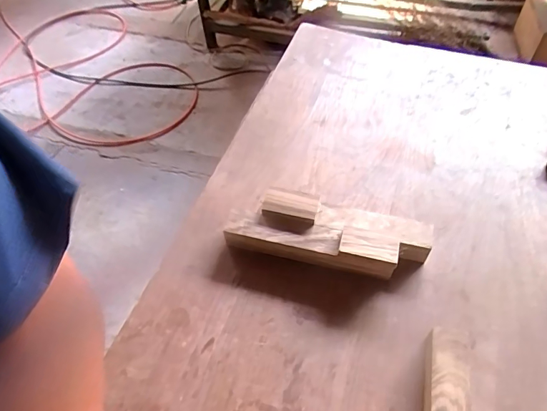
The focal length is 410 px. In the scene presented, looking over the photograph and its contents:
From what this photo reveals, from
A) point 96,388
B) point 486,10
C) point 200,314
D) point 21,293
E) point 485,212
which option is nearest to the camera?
point 21,293

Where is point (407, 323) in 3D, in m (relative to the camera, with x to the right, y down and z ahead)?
(0.186, 0.163, 0.564)

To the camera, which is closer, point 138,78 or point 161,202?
point 161,202

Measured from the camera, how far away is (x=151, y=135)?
179.9 centimetres

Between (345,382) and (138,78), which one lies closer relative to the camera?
(345,382)

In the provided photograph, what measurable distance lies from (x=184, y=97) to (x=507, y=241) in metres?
1.631

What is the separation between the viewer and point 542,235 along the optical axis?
624mm

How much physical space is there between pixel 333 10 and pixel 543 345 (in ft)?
7.864

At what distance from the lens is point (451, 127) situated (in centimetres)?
78.2

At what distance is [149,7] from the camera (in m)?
2.321

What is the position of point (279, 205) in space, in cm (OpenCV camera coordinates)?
(1.0, 0.0, 62.2)

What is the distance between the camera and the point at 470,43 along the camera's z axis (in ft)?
6.420

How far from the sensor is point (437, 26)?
6.451ft

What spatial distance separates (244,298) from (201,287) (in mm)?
65

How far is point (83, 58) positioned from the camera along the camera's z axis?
2.287 metres

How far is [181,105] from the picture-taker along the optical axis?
1877mm

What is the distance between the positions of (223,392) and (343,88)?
0.608m

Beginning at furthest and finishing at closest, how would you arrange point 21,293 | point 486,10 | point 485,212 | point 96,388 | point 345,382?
point 486,10 > point 485,212 > point 345,382 > point 96,388 > point 21,293

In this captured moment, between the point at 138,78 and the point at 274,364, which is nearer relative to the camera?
the point at 274,364

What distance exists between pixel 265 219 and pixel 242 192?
101 millimetres

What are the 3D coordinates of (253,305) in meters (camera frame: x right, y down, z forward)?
(-0.028, 0.141, 0.584)

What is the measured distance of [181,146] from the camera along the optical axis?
1.789 meters

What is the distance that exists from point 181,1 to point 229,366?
7.194 feet
